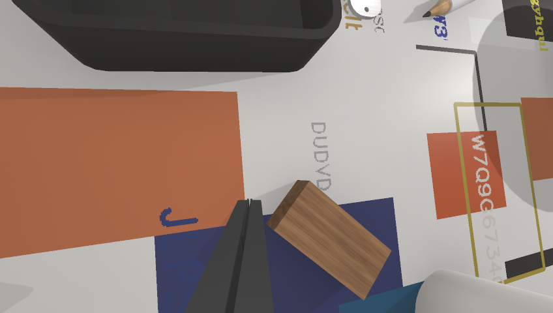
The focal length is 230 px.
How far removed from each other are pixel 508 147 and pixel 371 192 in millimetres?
159

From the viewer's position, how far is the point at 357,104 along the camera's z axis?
0.171 meters

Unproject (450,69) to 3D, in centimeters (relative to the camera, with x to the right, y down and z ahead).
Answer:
(15.2, -7.6, 20.2)

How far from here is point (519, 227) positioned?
0.693 ft

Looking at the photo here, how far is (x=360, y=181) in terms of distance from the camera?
6.57 inches

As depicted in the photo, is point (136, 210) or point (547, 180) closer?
point (136, 210)

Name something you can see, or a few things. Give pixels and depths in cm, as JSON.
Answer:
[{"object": "marker", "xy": [446, 7], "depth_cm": 19.0}, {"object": "block", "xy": [329, 237], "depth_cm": 13.5}]

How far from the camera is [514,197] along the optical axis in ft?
0.698

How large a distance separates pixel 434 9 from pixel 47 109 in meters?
0.273

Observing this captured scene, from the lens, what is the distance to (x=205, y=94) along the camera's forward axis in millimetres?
140

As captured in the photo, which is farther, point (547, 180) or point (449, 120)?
point (547, 180)

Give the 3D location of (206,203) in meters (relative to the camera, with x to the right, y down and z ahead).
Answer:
(-0.041, 0.028, 0.136)

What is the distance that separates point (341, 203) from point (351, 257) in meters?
0.036

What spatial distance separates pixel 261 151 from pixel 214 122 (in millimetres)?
34

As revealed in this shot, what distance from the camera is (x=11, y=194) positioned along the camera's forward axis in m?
0.111

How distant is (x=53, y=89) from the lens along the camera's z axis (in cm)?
11.9

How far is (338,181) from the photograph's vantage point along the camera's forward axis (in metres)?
0.162
